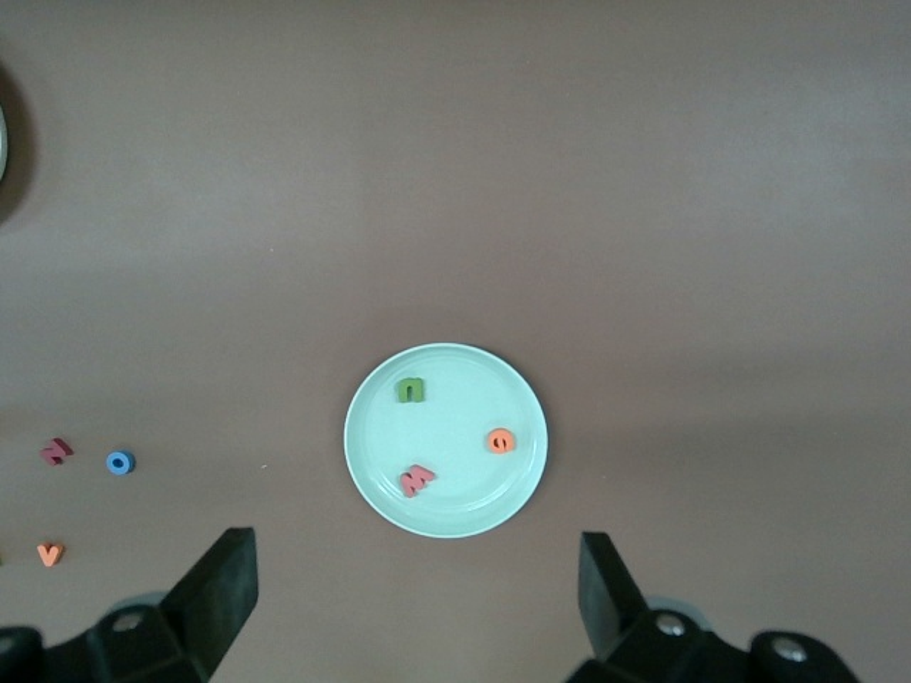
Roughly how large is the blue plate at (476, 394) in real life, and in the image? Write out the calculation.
Real span ≈ 19.8 cm
Edges: (345, 440), (547, 440)
Apparent span = 547 - 345 = 202 px
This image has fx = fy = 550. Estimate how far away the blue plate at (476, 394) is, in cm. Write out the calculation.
Distance = focal length × real span / apparent span = 550 × 19.8 / 202 = 53.9 cm
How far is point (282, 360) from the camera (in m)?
0.557
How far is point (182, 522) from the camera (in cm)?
59.1
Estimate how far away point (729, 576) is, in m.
0.572
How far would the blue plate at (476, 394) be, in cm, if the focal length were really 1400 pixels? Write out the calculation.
Distance = focal length × real span / apparent span = 1400 × 19.8 / 202 = 137.2 cm
